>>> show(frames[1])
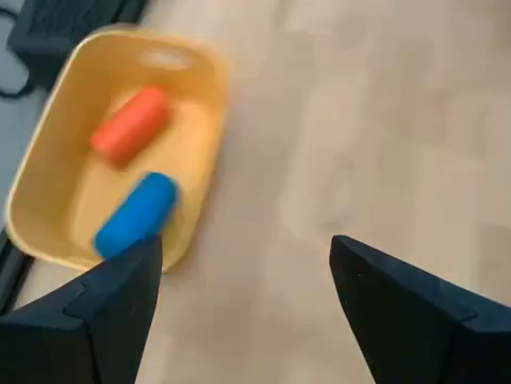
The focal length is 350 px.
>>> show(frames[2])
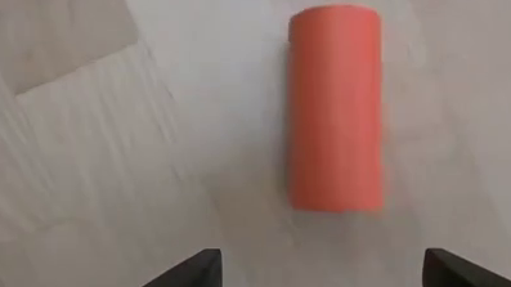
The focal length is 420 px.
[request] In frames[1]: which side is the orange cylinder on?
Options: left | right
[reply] left
